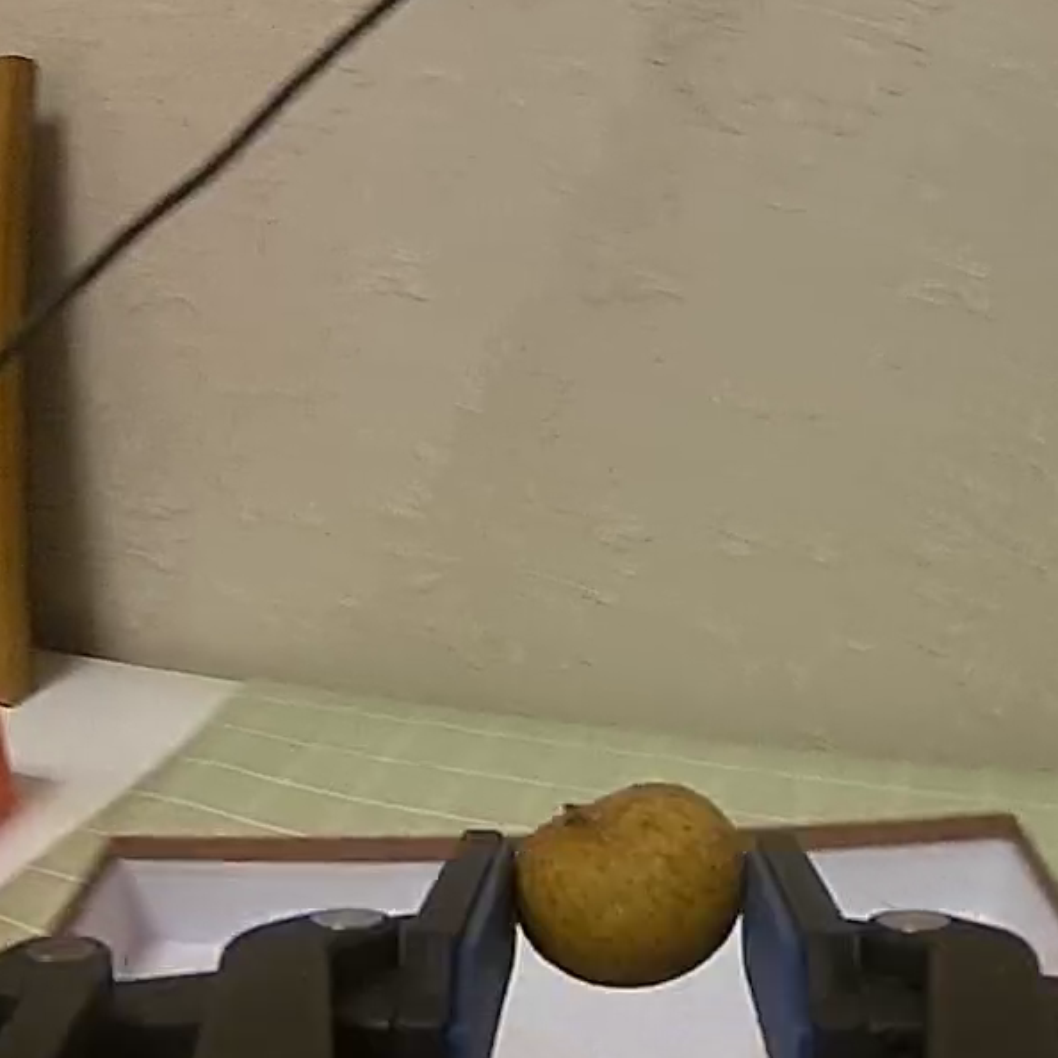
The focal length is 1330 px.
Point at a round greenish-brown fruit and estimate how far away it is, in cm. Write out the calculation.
Pixel: (627, 884)
Edges: (631, 786), (631, 989)
Apparent size = 989 - 786 = 203 px
Physical size ~ 2.3 cm
Depth = focal length * physical size / apparent size = 1330 * 2.3 / 203 = 15.1 cm
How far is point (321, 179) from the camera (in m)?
0.628
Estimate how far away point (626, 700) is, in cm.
66.1
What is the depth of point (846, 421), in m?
0.592
